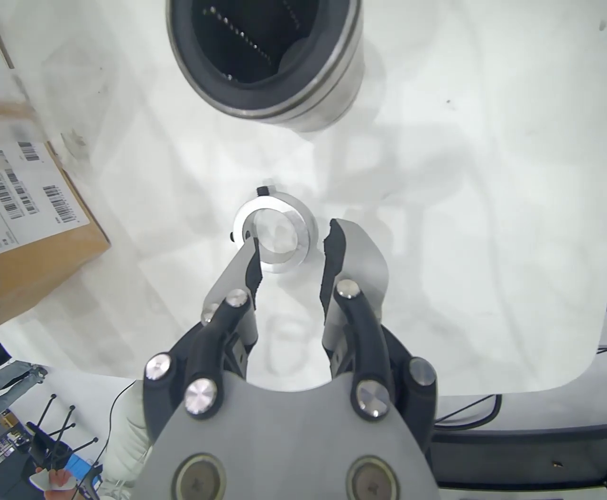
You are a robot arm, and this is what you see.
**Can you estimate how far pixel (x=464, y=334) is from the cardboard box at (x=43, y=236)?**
30.3 cm

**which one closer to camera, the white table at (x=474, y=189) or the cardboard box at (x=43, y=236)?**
the white table

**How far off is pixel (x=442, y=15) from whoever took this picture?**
8.6 cm

